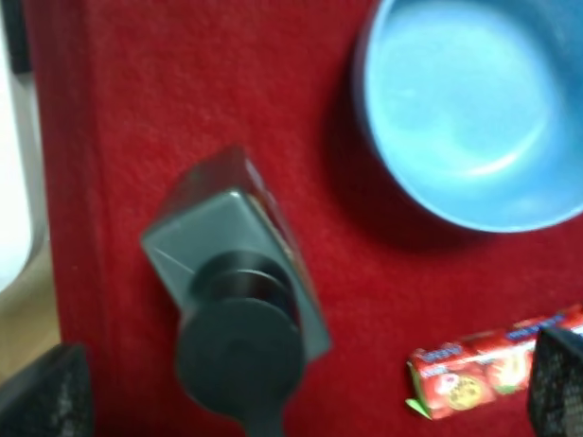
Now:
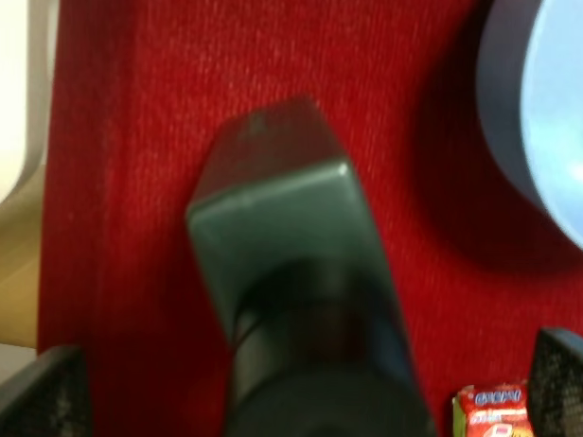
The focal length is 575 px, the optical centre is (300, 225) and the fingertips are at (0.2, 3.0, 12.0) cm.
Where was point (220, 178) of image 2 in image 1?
[163, 214]
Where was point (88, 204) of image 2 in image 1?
[86, 257]
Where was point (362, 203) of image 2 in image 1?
[254, 212]
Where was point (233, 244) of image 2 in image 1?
[175, 254]
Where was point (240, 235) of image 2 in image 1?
[178, 247]
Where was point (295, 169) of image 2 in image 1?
[206, 199]
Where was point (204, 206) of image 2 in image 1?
[150, 233]
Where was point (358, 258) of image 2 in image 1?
[260, 248]
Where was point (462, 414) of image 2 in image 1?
[416, 373]
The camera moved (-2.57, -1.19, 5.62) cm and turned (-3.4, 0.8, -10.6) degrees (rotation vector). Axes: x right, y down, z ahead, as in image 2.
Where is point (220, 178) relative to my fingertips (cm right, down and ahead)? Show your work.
In image 1: (163, 214)
Lens distortion: small
Without the rotation = (163, 214) rotated by (3.4, -0.8, 10.6) degrees = (161, 154)
Parallax in x = 161 − 220 = -59 px
Pixels from centre = 161 − 300 = -139 px
Depth = (focal length × move right − pixels from centre × move ahead) / parallax = (575 × (-2.57) − (-139) × 5.62) / (-59) = (-1477.75 − (-781.18)) / (-59) = -696.57 / (-59) = 11.8 cm
Right of the camera = (x − centre x) × depth / focal length = (220 − 300) × 11.8 / 575 = -1.6 cm
Down from the camera = (y − centre y) × depth / focal length = (178 − 225) × 11.8 / 575 = -1.0 cm
From the fingertips = (right, down, depth) − fingertips = (-1.6, -1.0, 11.8) − (0.2, 3.0, 12.0) = (-1.8, -4.0, -0.2) cm
Between the fingers? no
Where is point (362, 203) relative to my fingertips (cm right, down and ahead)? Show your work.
In image 1: (254, 212)
Lens distortion: small
Without the rotation = (254, 212) rotated by (3.4, -0.8, 10.6) degrees = (252, 169)
Parallax in x = 252 − 362 = -110 px
Pixels from centre = 252 − 300 = -48 px
Depth = (focal length × move right − pixels from centre × move ahead) / parallax = (575 × (-2.57) − (-48) × 5.62) / (-110) = (-1477.75 − (-269.76)) / (-110) = -1207.99 / (-110) = 11.0 cm
Right of the camera = (x − centre x) × depth / focal length = (362 − 300) × 11.0 / 575 = 1.2 cm
Down from the camera = (y − centre y) × depth / focal length = (203 − 225) × 11.0 / 575 = -0.4 cm
From the fingertips = (right, down, depth) − fingertips = (1.2, -0.4, 11.0) − (0.2, 3.0, 12.0) = (1.0, -3.4, -1.0) cm
Between the fingers? no
